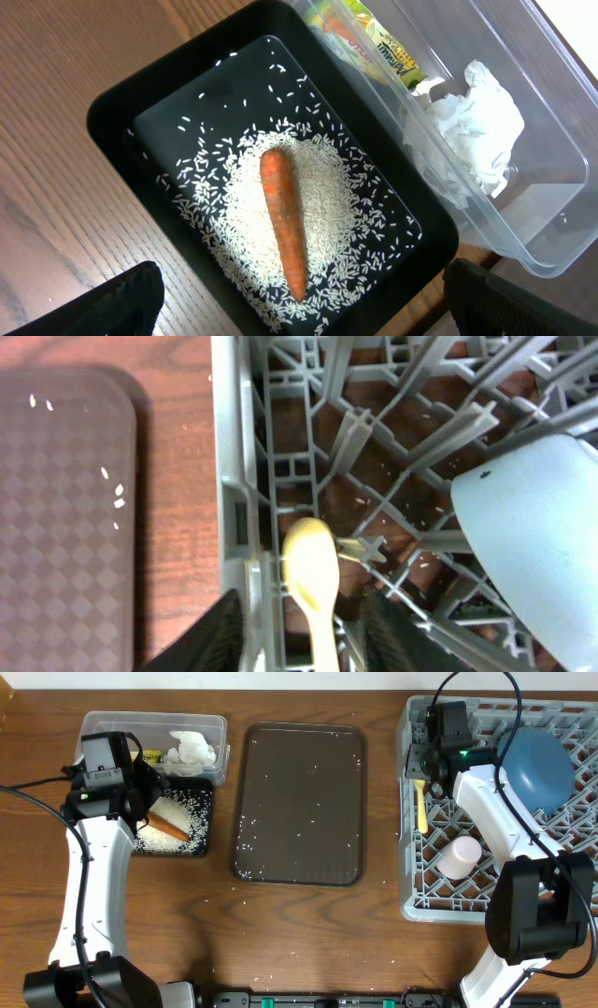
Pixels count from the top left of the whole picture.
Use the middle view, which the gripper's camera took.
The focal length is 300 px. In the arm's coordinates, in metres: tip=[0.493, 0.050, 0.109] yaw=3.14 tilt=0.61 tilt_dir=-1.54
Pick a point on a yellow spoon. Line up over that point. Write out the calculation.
Yellow spoon: at (313, 569)
Where the gripper would land: (299, 589)
Gap right in the image ≈ 0.008 m
Gap up in the image ≈ 0.011 m
Image right, in the arm's axes = (cos(yaw), sin(yaw)) = (cos(3.14), sin(3.14)) = (-1.000, 0.002)
Image up, in the arm's axes = (-sin(yaw), cos(yaw)) = (-0.002, -1.000)
Move = gap right * image right + gap up * image up = 0.008 * (-1.000, 0.002) + 0.011 * (-0.002, -1.000) = (-0.008, -0.011) m
New position = tip + move = (0.493, 0.050) + (-0.008, -0.011) = (0.485, 0.039) m
Distance to move = sqrt((-0.008)^2 + (-0.011)^2) = 0.014 m
Lined up already (within 0.02 m)? 0.014 < 0.02, so yes
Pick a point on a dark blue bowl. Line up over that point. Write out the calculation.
Dark blue bowl: at (541, 531)
Where the gripper would land: (299, 589)
Gap right in the image ≈ 0.090 m
Gap up in the image ≈ 0.027 m
Image right, in the arm's axes = (cos(yaw), sin(yaw)) = (cos(3.14), sin(3.14)) = (-1.000, 0.002)
Image up, in the arm's axes = (-sin(yaw), cos(yaw)) = (-0.002, -1.000)
Move = gap right * image right + gap up * image up = 0.090 * (-1.000, 0.002) + 0.027 * (-0.002, -1.000) = (-0.090, -0.027) m
New position = tip + move = (0.493, 0.050) + (-0.090, -0.027) = (0.403, 0.023) m
Distance to move = sqrt((-0.090)^2 + (-0.027)^2) = 0.094 m
Lined up already (within 0.02 m)? 0.094 >= 0.02, so no
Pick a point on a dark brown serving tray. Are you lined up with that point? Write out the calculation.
Dark brown serving tray: at (56, 504)
Where the gripper would land: (299, 589)
Gap right in the image ≈ -0.175 m
Gap up in the image ≈ 0.053 m
Image right, in the arm's axes = (cos(yaw), sin(yaw)) = (cos(3.14), sin(3.14)) = (-1.000, 0.002)
Image up, in the arm's axes = (-sin(yaw), cos(yaw)) = (-0.002, -1.000)
Move = gap right * image right + gap up * image up = -0.175 * (-1.000, 0.002) + 0.053 * (-0.002, -1.000) = (0.175, -0.053) m
New position = tip + move = (0.493, 0.050) + (0.175, -0.053) = (0.668, -0.003) m
Distance to move = sqrt(0.175^2 + (-0.053)^2) = 0.183 m
Lined up (within 0.02 m)? 0.183 >= 0.02, so no
